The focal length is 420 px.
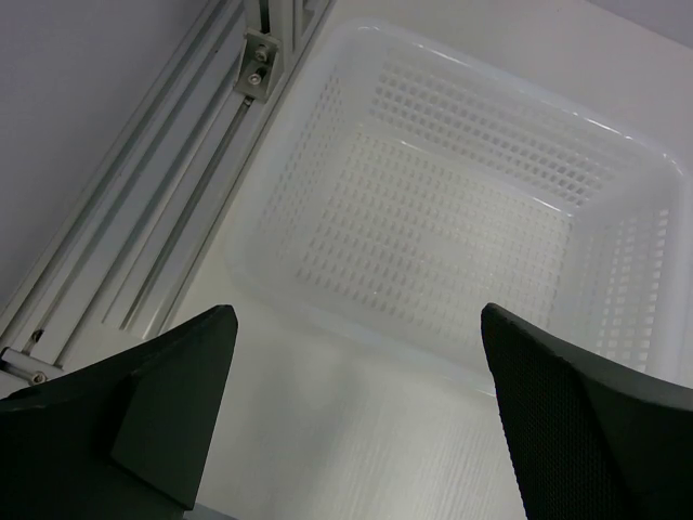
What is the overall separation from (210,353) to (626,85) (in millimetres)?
600

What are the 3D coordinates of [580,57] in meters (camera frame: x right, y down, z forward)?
(0.284, -0.252, 0.520)

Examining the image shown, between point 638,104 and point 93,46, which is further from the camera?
point 638,104

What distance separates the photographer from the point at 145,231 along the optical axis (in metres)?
0.387

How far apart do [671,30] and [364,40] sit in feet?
1.502

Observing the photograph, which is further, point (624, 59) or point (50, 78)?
point (624, 59)

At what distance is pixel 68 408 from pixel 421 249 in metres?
0.374

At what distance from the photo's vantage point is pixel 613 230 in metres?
0.408

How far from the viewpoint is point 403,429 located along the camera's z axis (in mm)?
378

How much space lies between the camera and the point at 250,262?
30.6 cm

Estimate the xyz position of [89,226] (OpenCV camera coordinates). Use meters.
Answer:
(-0.244, -0.031, 0.389)

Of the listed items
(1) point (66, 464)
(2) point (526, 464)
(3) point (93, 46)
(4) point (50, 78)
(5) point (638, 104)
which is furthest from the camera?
(5) point (638, 104)

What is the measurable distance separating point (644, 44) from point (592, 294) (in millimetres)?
372

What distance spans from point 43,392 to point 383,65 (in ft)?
1.236

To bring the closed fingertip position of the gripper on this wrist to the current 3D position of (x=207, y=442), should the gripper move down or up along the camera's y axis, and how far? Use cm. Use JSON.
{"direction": "down", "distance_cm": 3.5}

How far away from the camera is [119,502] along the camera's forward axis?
0.265 ft

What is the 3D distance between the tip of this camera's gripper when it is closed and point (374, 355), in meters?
0.253

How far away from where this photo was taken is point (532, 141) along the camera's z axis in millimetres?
400

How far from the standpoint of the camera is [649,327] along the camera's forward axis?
335mm

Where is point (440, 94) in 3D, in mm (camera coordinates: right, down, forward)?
(82, -154, 390)

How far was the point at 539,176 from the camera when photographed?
431mm

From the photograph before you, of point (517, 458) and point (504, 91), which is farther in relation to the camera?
point (504, 91)

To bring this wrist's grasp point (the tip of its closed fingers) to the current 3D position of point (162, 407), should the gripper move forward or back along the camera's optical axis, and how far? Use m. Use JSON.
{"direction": "back", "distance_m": 0.053}

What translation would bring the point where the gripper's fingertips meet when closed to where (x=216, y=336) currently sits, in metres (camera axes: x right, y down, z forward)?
(-0.043, 0.004, -0.019)

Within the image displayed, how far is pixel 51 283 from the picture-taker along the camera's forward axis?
14.80 inches

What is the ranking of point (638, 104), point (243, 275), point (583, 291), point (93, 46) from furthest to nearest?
point (638, 104) → point (583, 291) → point (93, 46) → point (243, 275)

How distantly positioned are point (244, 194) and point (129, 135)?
0.647ft
